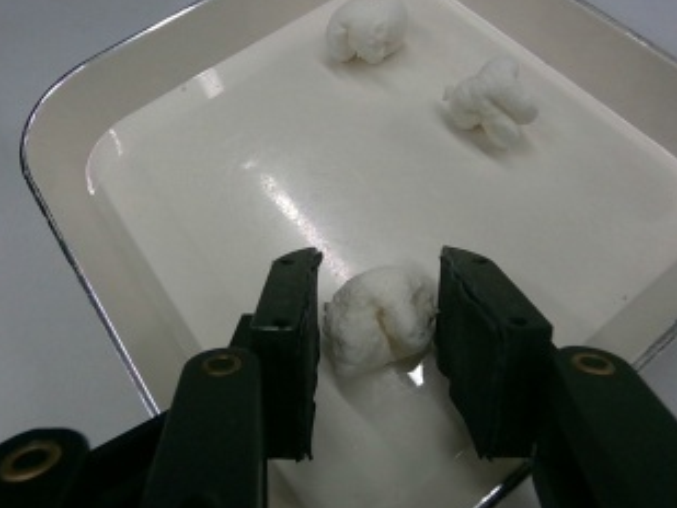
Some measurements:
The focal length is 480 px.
The 3D distance between the shallow white tray at (55,213) and the point at (434,491) comes to 0.108m.
The distance from the camera to the shallow white tray at (55,213) is 0.117m.
In camera coordinates, the point at (629,147) has a depth of 0.130m.
From the look of it, the point at (434,491) is 0.094m from the camera.
The distance from the camera to the point at (555,417) is 0.063m.
Taking depth into account, the point at (629,147) and the point at (555,417) are 0.098m apart.
